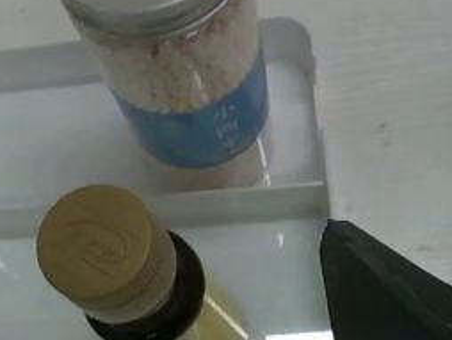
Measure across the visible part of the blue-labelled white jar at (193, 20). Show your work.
Real size ≈ 5.5 cm
Edges: (83, 33), (256, 13)
Apparent size = √((256 − 83)² + (33 − 13)²) = 174 px
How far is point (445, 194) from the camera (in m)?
0.303
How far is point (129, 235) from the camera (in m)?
0.159
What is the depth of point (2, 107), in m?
0.362
